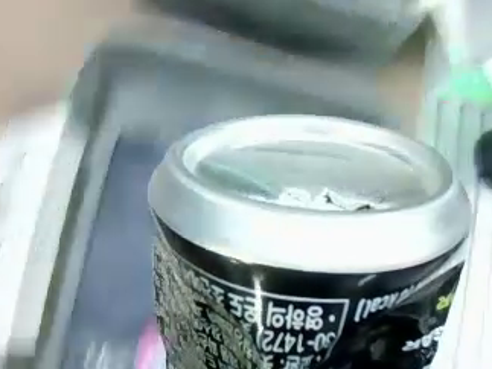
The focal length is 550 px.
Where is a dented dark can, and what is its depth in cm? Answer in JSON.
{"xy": [303, 305], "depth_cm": 8.1}
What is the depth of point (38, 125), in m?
0.323
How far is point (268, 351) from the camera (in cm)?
8.5
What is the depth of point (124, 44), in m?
0.338
